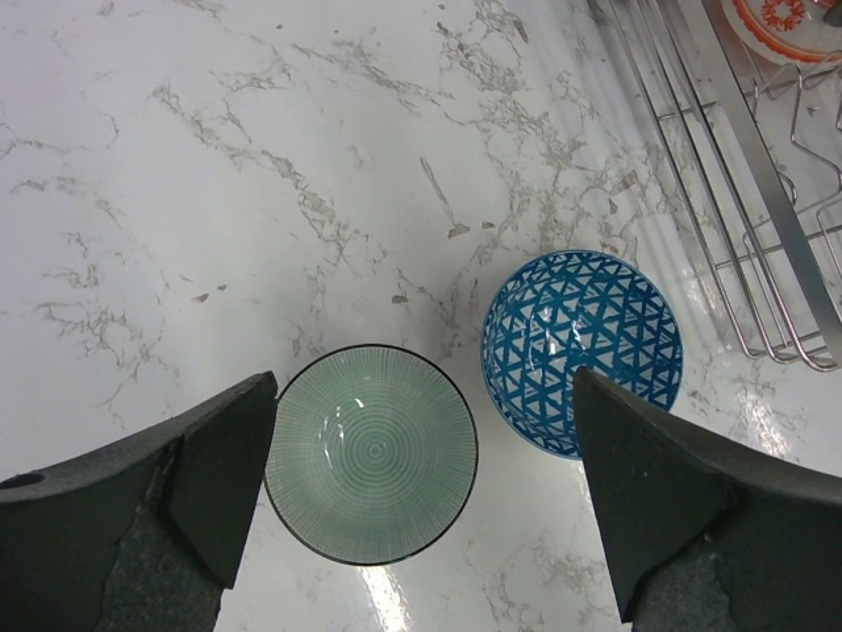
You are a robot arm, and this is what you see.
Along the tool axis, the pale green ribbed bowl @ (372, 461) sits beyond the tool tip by 50 mm.
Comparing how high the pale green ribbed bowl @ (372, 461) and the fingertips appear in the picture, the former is lower.
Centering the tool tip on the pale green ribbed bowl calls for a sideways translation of 32 mm to the left.
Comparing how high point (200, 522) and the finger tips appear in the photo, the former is lower.
